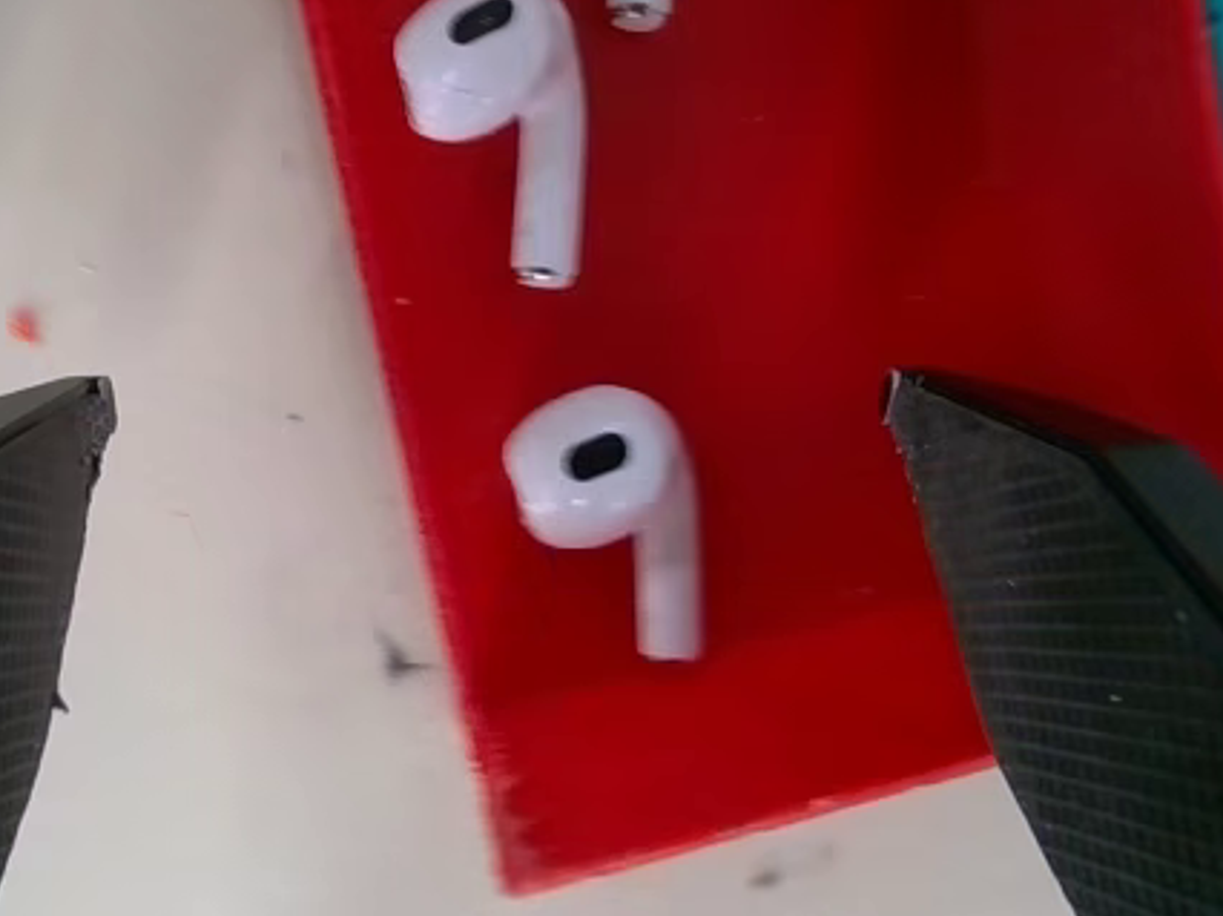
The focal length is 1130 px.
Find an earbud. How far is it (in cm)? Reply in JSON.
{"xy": [595, 463], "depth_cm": 11.8}
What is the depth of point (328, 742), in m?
0.14
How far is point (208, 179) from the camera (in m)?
0.15
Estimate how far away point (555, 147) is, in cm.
12.5
